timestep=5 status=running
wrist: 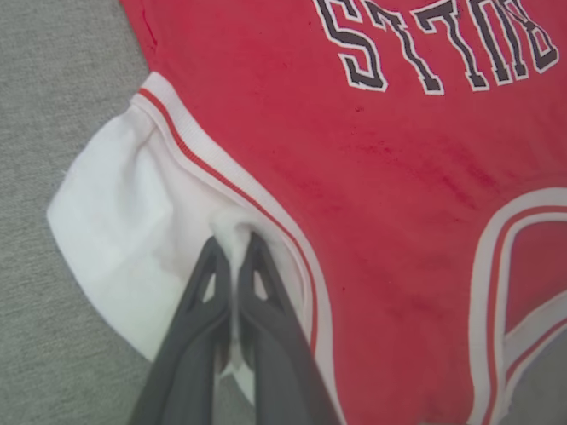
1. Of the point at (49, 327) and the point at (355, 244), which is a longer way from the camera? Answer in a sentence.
The point at (355, 244) is farther.
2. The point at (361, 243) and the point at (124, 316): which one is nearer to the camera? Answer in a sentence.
Pretty sure it's the point at (124, 316).
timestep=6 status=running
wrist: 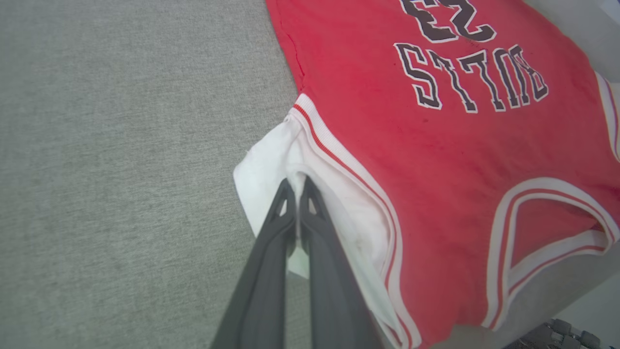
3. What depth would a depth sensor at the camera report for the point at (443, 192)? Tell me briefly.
16.6 cm or so.
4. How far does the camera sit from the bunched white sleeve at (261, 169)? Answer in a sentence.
That's 14.8 cm.
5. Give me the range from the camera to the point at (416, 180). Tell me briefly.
16.5 cm or so.
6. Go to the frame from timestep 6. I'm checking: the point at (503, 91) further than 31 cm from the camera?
nope
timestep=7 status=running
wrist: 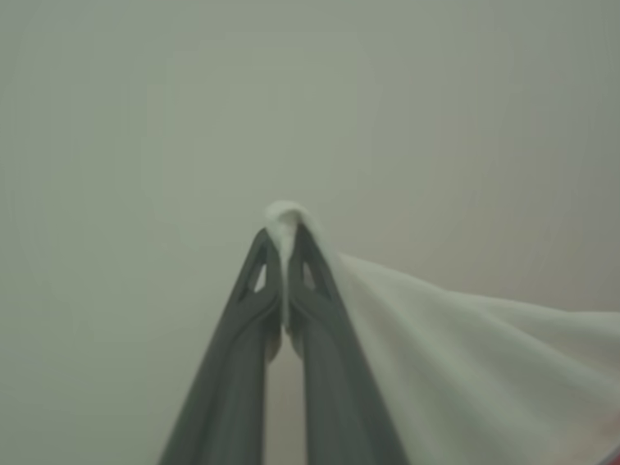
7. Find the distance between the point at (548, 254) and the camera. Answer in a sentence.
I'd say 28.9 cm.
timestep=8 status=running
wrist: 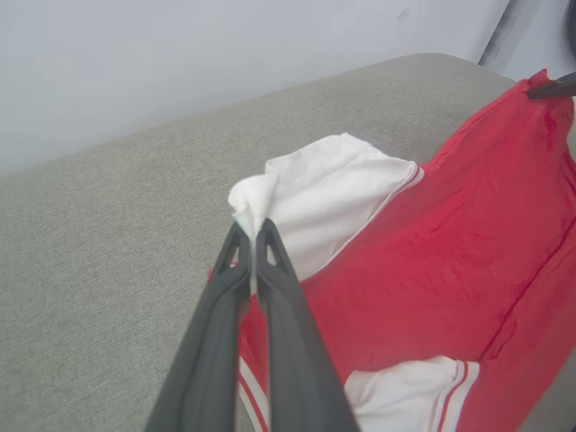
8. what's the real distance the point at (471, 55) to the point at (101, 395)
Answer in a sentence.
I get 133.6 cm.
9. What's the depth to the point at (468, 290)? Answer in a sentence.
The camera is 26.9 cm from the point at (468, 290).
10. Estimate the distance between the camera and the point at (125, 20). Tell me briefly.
Roughly 42.9 cm from the viewpoint.
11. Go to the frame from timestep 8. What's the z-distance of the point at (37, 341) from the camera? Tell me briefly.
21.5 cm from the camera.
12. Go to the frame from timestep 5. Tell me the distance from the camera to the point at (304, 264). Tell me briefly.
Estimated at 16.4 cm.
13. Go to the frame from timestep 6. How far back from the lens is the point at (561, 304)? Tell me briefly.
About 17.4 cm from the camera.
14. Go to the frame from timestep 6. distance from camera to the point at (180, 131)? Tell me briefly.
About 15.4 cm from the camera.
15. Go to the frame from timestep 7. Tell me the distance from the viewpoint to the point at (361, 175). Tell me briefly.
Maybe 27.2 cm.
